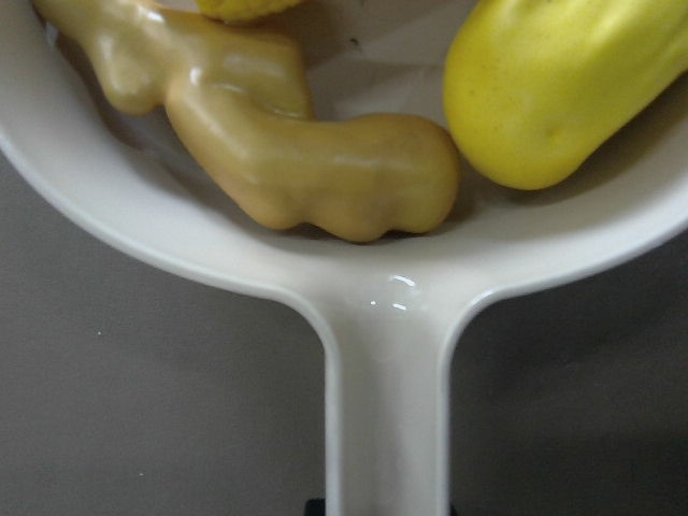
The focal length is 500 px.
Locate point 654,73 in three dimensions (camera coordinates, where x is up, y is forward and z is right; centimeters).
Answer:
(4.6, 12.1, 7.5)

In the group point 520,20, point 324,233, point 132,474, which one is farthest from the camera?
point 132,474

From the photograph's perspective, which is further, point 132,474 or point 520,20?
point 132,474

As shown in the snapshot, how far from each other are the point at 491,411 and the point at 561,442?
33mm

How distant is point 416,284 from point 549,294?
89 mm

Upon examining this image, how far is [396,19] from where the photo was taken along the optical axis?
0.566 ft

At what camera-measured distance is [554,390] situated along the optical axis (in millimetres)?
203

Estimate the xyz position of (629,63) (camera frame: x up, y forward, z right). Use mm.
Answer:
(47, 118, 67)

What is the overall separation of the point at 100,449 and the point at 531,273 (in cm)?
16.5

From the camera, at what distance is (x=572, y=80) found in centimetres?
12.0

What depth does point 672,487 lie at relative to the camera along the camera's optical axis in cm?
20.9

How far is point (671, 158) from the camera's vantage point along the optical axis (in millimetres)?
138

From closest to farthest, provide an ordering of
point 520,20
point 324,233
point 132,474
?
1. point 520,20
2. point 324,233
3. point 132,474

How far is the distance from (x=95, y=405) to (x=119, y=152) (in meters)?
0.096

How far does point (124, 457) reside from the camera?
0.616ft

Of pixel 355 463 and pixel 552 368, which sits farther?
pixel 552 368

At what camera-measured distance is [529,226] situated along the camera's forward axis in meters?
0.148

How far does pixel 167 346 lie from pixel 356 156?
0.104 metres

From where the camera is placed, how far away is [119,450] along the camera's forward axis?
0.188 meters

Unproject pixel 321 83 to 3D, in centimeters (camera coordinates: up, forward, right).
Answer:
(6.2, 17.6, -0.8)

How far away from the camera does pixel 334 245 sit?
0.153 metres

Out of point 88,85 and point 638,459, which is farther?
point 638,459

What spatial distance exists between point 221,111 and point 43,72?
0.189 feet
